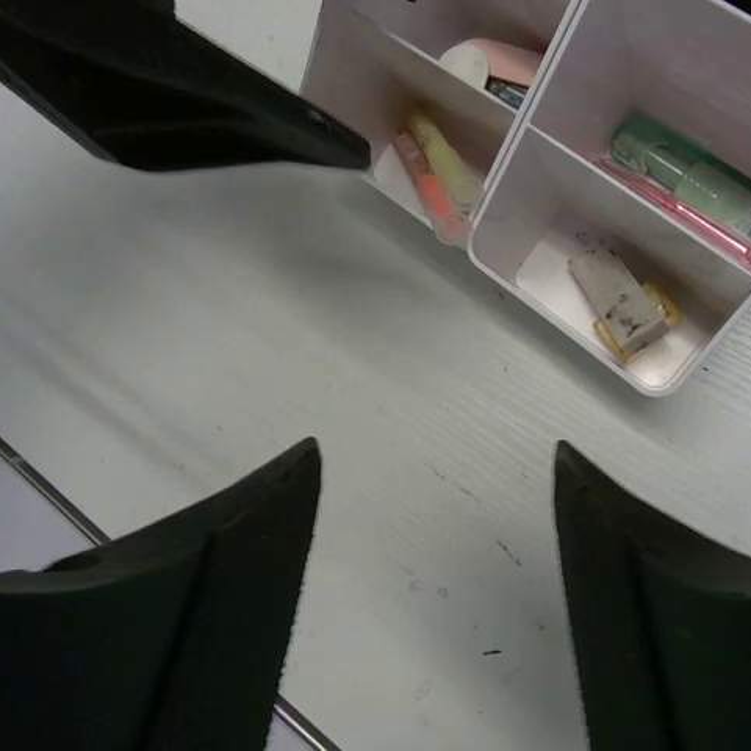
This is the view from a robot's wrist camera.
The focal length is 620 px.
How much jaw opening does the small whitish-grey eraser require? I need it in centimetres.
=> 2.0 centimetres
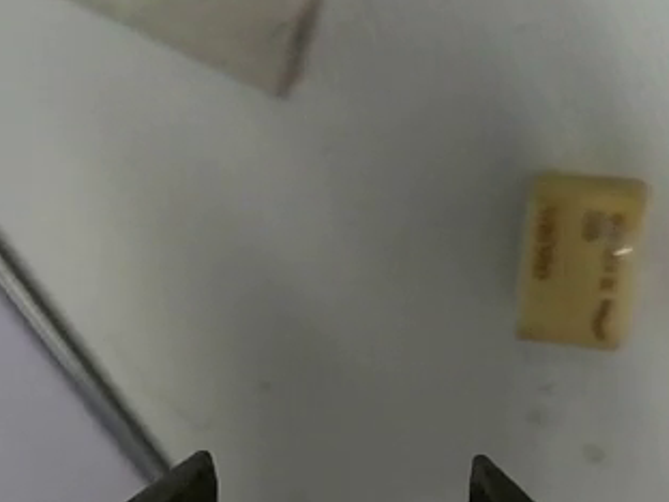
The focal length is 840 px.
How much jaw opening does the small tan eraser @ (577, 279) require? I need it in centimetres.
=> 2.2 centimetres
